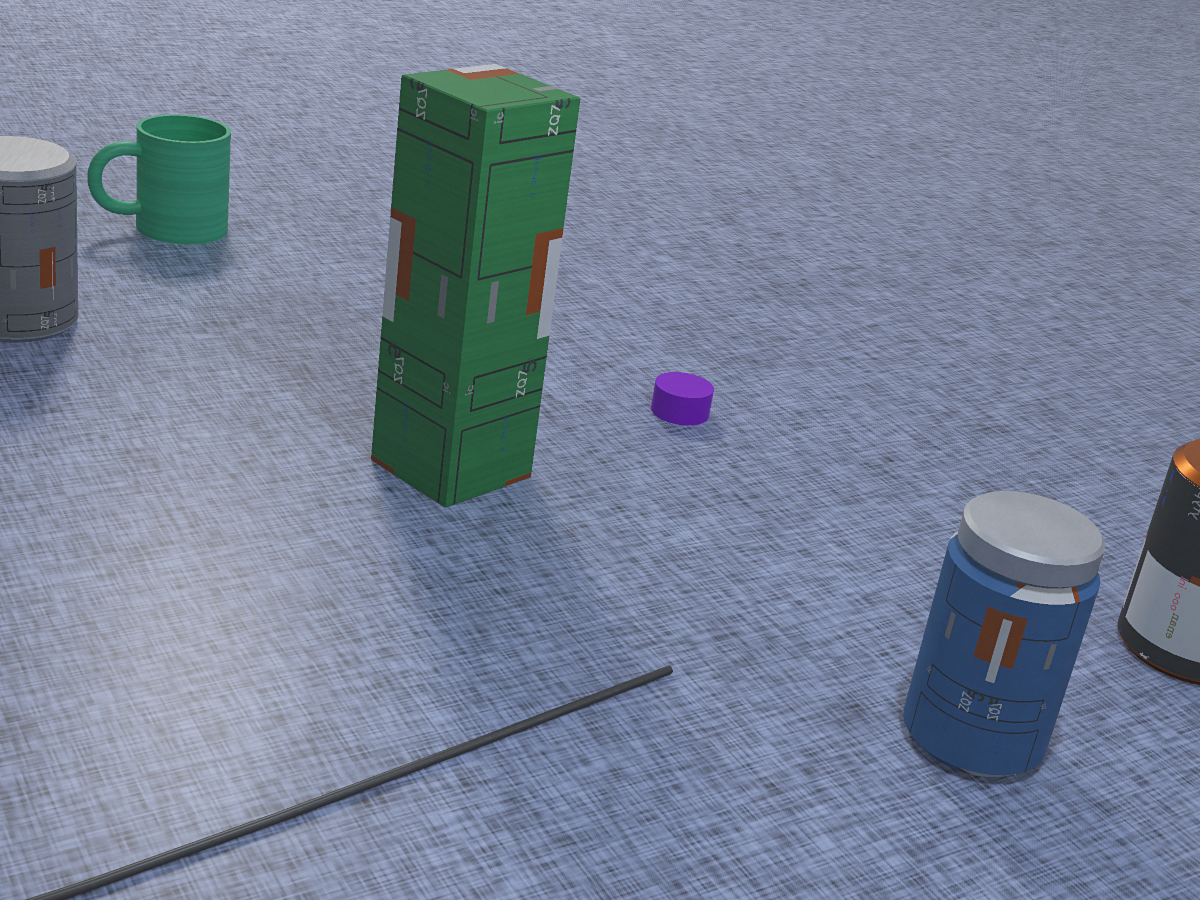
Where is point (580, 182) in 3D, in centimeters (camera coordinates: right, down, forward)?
(-1.7, -23.5, 143.2)

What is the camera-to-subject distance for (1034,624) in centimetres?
69.7

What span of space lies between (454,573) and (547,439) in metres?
0.17

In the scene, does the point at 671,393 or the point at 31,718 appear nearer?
the point at 31,718

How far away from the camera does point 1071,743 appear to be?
0.78 metres

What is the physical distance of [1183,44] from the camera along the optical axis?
2388 mm

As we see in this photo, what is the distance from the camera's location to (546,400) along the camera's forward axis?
40.58 inches

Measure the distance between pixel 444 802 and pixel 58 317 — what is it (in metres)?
0.49

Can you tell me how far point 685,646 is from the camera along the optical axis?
80.4 cm

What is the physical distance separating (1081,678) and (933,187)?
0.83m

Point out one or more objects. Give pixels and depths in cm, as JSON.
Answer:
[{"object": "cap", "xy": [682, 398], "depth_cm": 101.7}, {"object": "jar", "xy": [1003, 633], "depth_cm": 70.2}]

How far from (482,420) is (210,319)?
277 millimetres

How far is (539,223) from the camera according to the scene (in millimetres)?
852

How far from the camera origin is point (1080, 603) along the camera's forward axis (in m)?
0.70

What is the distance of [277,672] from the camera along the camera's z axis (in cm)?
74.0

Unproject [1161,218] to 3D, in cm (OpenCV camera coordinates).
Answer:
(54.4, -22.4, 157.5)

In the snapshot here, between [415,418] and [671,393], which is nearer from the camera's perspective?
[415,418]
